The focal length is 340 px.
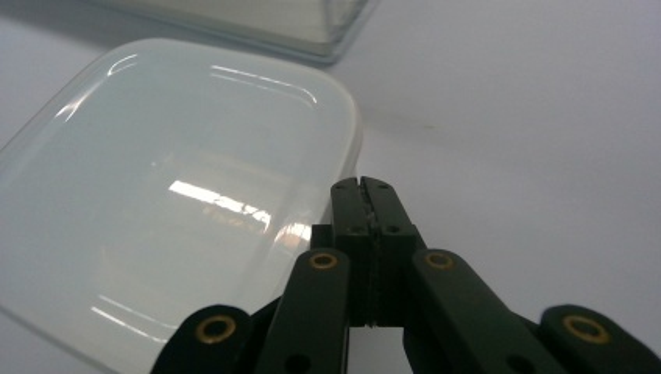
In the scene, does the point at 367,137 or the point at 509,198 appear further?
the point at 367,137

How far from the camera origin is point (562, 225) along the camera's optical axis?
156mm

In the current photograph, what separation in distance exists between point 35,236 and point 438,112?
0.23 metres

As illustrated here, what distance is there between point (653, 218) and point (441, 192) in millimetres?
93

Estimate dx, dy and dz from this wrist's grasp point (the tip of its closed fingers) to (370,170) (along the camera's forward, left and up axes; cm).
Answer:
(6.8, -1.3, 1.5)

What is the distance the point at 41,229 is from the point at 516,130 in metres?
0.26

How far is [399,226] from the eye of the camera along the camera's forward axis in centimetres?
8.2

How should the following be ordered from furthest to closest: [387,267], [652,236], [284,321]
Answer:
[652,236] > [387,267] > [284,321]

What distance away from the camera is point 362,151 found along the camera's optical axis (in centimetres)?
18.6

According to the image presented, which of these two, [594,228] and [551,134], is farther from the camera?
[551,134]

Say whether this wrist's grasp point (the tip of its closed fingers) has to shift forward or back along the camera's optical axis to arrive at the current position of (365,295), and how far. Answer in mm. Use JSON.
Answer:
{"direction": "back", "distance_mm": 33}

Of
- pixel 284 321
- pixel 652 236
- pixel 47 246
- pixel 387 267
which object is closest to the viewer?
pixel 284 321

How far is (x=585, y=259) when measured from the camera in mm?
147

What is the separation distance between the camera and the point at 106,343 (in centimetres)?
15.1

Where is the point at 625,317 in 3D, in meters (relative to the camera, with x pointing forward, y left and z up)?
(0.135, -0.119, -0.053)

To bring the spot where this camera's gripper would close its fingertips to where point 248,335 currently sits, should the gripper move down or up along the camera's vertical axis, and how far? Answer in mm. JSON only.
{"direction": "down", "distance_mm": 17}

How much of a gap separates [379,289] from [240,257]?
10.6cm

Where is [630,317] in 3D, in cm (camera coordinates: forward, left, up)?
(13.5, -12.1, -5.2)

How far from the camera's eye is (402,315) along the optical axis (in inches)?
3.08

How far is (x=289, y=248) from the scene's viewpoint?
168 mm

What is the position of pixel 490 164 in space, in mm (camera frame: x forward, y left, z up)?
(174, -83, 11)

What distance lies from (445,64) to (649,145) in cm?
11.2

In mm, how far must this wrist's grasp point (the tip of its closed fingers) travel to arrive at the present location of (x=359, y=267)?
35

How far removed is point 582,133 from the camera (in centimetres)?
17.7

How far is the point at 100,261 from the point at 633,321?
24.4cm

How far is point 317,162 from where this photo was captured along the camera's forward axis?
0.18 meters

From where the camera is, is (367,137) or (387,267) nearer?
(387,267)
